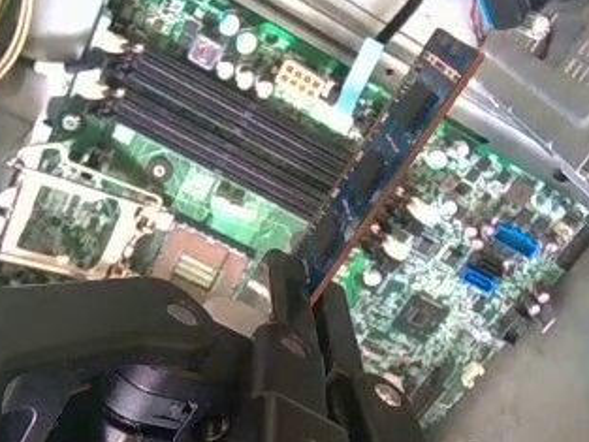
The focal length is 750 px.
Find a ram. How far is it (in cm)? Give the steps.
Location: (390, 145)
Endpoints: (304, 280), (460, 42)
Apparent size = √((460 - 304)² + (280 - 42)²) = 285 px
Actual size ≈ 5.5 cm
Distance from the camera = focal length · actual size / apparent size = 750 · 5.5 / 285 = 14.5 cm
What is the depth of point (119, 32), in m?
0.301
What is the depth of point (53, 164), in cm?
32.4
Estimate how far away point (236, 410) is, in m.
0.111
